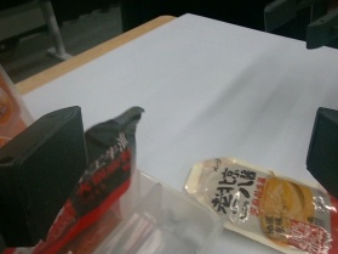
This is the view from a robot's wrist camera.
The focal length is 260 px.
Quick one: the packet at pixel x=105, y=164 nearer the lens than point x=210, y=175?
yes

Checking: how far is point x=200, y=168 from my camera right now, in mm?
About 292 millimetres.

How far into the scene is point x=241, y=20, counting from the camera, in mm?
Approximately 1008 millimetres.

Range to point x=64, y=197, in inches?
Around 3.3 inches.

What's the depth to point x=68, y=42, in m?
It's about 1.993 metres away.

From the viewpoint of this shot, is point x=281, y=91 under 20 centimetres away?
no

